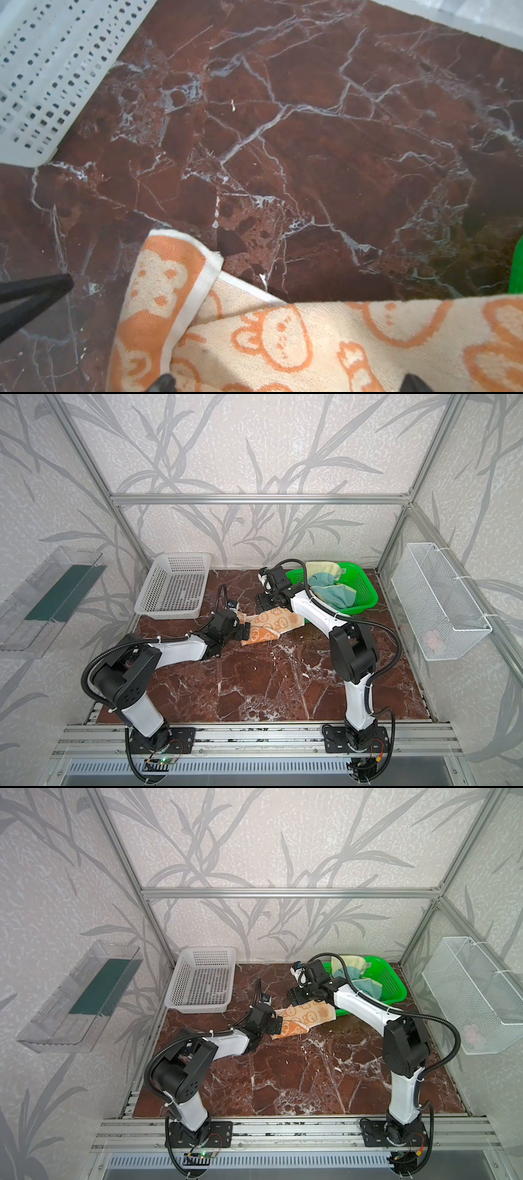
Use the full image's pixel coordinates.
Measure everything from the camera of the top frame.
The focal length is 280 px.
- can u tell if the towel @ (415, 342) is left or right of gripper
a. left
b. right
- b.
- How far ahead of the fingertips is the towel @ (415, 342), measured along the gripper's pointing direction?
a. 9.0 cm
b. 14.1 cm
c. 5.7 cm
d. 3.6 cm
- d.
